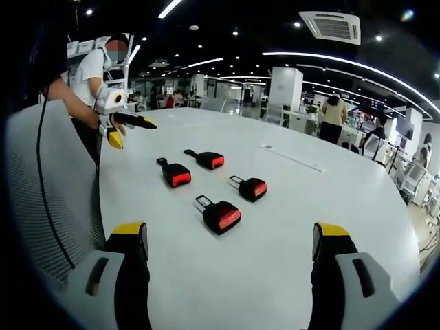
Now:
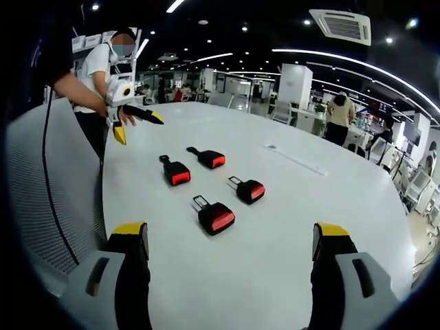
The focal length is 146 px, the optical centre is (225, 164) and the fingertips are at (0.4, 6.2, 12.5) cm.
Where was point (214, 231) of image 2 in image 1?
[221, 230]
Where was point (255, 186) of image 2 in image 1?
[257, 184]
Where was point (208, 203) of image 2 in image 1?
[212, 203]
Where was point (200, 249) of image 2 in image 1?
[205, 249]
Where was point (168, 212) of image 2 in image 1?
[170, 213]
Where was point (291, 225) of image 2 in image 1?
[296, 220]
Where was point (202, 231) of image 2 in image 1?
[208, 230]
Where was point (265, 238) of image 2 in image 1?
[272, 234]
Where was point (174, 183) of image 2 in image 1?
[174, 184]
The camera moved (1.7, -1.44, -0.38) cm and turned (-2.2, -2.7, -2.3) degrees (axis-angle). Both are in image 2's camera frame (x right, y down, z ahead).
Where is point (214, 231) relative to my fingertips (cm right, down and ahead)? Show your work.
Same point in image 1: (221, 230)
Lens distortion: small
Corrected for the turn = (221, 230) rotated by (2.2, 2.7, 2.3) degrees = (225, 223)
Shift in x = 225 - 214 = 11 px
Pixels from centre = 225 - 225 = 0 px
Depth = (focal length * move right - pixels from centre * move ahead) / shift = (146 * 1.7 - 0 * (-0.38)) / 11 = (248.2 - 0) / 11 = 248.2 / 11 = 22.6 cm
Right of the camera ~ -1.8 cm
Down from the camera ~ 11.4 cm
Offset = (right, down, depth) - fingertips = (-1.8, 11.4, 22.6) - (0.4, 6.2, 12.5) = (-2.2, 5.2, 10.1) cm
If I closed now, would that point be between the fingertips? no
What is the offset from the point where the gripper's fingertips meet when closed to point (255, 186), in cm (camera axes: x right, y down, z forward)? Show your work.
Same point in image 1: (257, 184)
Lens distortion: small
Corrected for the turn = (257, 184) rotated by (2.2, 2.7, 2.3) degrees = (263, 180)
Shift in x = 263 - 255 = 8 px, too small to triangulate
Depth ~ 30.5 cm
Right of the camera ~ 6.5 cm
Down from the camera ~ 4.7 cm
Offset = (right, down, depth) - fingertips = (6.5, 4.7, 30.5) - (0.4, 6.2, 12.5) = (6.1, -1.5, 18.0) cm
If I closed now, would that point be between the fingertips? no
